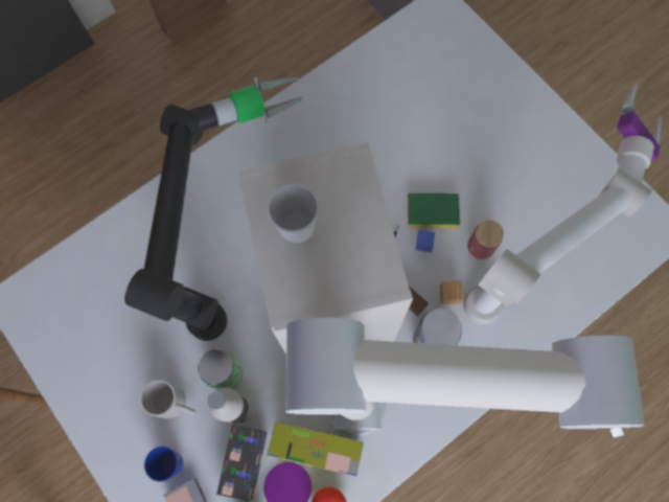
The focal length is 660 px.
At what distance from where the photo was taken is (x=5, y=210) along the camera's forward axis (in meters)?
2.304

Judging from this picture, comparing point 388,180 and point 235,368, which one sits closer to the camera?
point 235,368

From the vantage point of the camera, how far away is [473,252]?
142.4cm

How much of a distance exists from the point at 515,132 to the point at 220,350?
83.9 cm

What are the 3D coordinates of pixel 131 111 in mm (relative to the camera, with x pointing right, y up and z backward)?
(-746, 512, -2413)

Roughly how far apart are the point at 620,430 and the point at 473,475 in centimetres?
116.7

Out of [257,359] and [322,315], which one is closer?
[322,315]

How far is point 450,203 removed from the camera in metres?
1.456

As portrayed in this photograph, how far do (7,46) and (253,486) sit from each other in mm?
1791

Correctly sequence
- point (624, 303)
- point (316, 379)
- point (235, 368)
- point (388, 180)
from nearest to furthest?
point (316, 379), point (235, 368), point (388, 180), point (624, 303)

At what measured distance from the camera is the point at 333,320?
28.37 inches

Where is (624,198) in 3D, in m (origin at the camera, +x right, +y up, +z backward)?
(0.510, 0.093, -1.156)

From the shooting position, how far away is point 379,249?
0.955 metres

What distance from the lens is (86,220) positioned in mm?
2289

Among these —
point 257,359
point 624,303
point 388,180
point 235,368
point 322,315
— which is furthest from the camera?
point 624,303

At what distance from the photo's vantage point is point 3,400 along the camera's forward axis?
211.0cm

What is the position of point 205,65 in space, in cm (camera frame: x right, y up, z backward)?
(-48.4, 69.6, -246.5)

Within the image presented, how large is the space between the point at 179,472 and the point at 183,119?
0.709m

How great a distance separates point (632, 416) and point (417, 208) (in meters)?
0.796

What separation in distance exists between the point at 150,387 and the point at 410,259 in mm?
605

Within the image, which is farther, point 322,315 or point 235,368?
point 235,368

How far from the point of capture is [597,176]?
4.914ft

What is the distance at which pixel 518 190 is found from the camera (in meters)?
1.490
